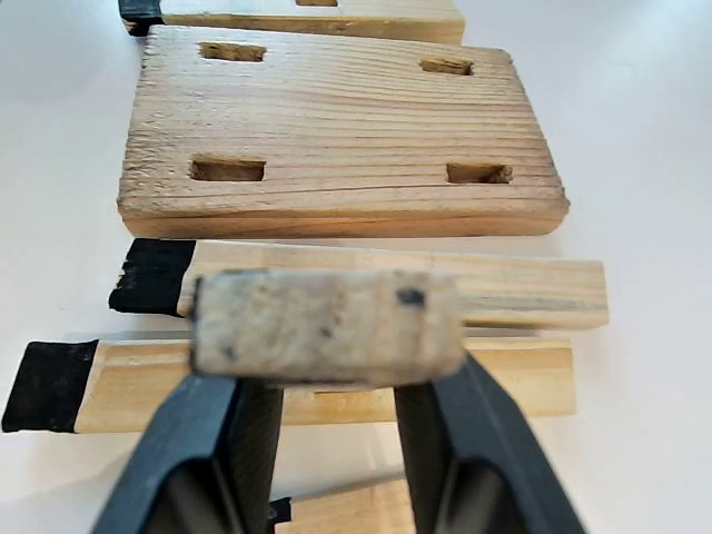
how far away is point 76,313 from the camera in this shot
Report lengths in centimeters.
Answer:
Somewhere near 14.6cm.
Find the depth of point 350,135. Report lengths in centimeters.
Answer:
The camera is 17.1cm from point 350,135.
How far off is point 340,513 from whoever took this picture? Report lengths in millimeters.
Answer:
I'd estimate 117mm.
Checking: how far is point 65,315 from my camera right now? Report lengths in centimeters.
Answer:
Looks like 14.5cm.
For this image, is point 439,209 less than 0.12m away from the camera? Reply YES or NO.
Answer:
NO.
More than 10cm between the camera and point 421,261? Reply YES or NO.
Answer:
YES.
